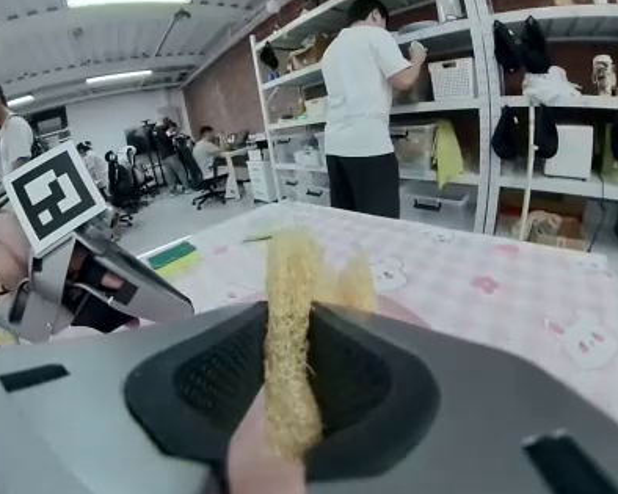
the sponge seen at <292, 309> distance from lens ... 0.10 metres
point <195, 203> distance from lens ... 3.40 metres
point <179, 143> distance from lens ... 3.04 metres
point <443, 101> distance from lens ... 1.04 metres
